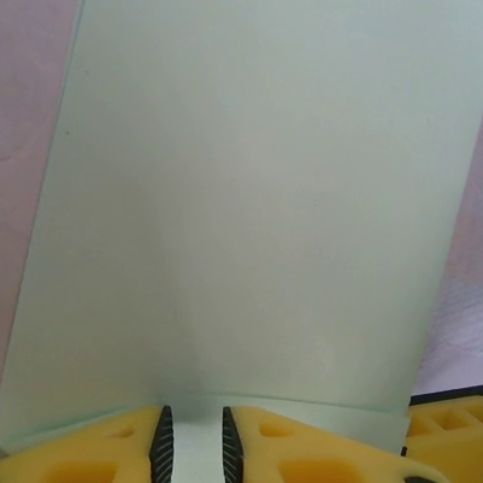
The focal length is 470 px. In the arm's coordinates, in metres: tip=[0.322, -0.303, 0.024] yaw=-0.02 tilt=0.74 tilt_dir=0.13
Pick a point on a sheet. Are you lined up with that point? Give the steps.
Sheet: pixel (271, 201)
Where the gripper would land if it went straight down: (188, 424)
Offset right in the image ~ 0.018 m
Offset up in the image ~ 0.042 m
Image right, in the arm's axes = (cos(yaw), sin(yaw)) = (cos(-0.02), sin(-0.02)) = (1.000, -0.020)
Image up, in the arm's axes = (-sin(yaw), cos(yaw)) = (0.020, 1.000)
Move = offset right * image right + offset up * image up = 0.018 * (1.000, -0.020) + 0.042 * (0.020, 1.000) = (0.019, 0.042) m
Target = tip + move = (0.322, -0.303) + (0.019, 0.042) = (0.341, -0.261) m
Distance to move = sqrt(0.019**2 + 0.042**2) = 0.046 m
Lined up (within 0.02 m)? 0.046 >= 0.02, so no
